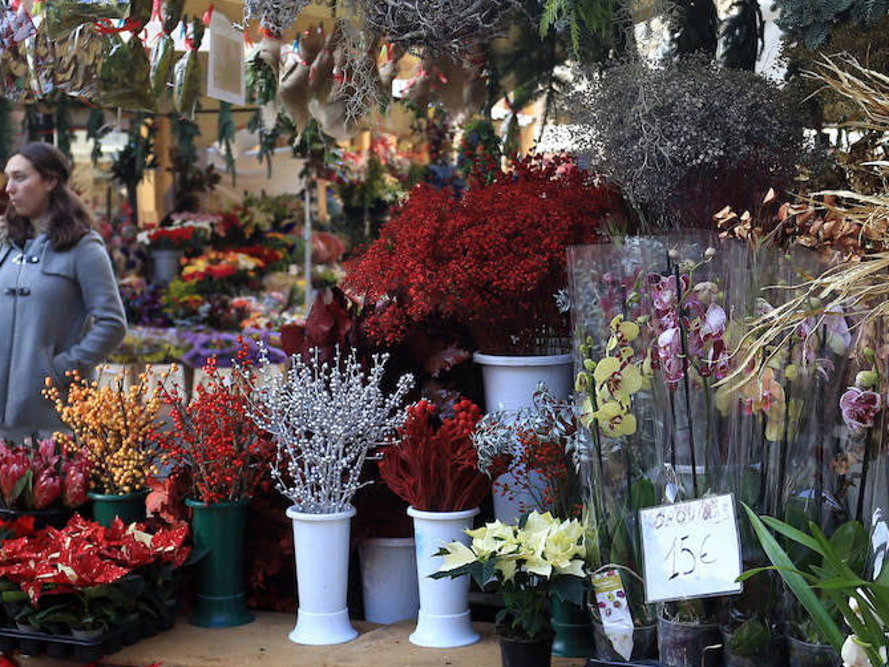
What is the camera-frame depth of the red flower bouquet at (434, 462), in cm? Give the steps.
Edges: (426, 399), (426, 511)
Actual size across the view ≈ 22.5 cm
Size in the image = 511 − 399 = 112 px
Focal length ≈ 1440 px
Distance from the camera = focal length × actual size ÷ size in the image = 1440 × 22.5 ÷ 112 = 289.3 cm
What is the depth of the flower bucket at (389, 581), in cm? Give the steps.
Edges: (385, 537), (391, 623)
Actual size across the view ≈ 18.7 cm
Size in the image = √((391 − 385)² + (623 − 537)²) = 86 px
Distance from the camera = focal length × actual size ÷ size in the image = 1440 × 18.7 ÷ 86 = 313.1 cm
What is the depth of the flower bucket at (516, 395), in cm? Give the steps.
Edges: (512, 356), (512, 521)
Actual size across the view ≈ 36.4 cm
Size in the image = 521 − 356 = 165 px
Distance from the camera = focal length × actual size ÷ size in the image = 1440 × 36.4 ÷ 165 = 317.7 cm
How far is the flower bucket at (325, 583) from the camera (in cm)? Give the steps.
Edges: (320, 513), (322, 645)
Actual size across the view ≈ 27.1 cm
Size in the image = √((322 − 320)² + (645 − 513)²) = 132 px
Distance from the camera = focal length × actual size ÷ size in the image = 1440 × 27.1 ÷ 132 = 295.6 cm
